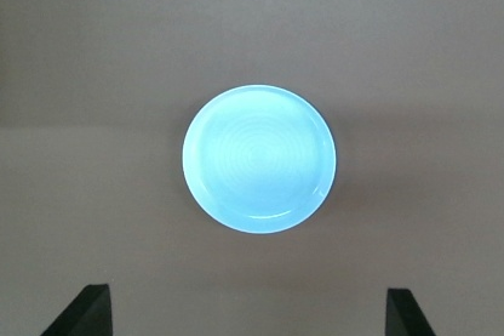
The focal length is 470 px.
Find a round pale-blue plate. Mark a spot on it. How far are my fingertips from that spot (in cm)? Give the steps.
Where the fingertips would meet: pixel (253, 300), depth ≈ 16.4 cm
Round pale-blue plate: pixel (258, 158), depth ≈ 58.3 cm
Ahead = object depth - fingertip depth = 58.3 - 16.4 = 41.9 cm
Right of the fingertips ≈ -2.1 cm
Down from the fingertips ≈ -2.4 cm
Distance = √(ahead² + right² + down²) = √(41.9² + (-2.1)² + (-2.4)²) = 42.0 cm
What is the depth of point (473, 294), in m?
0.608
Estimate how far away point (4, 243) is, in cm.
62.1
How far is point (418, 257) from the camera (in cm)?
60.1
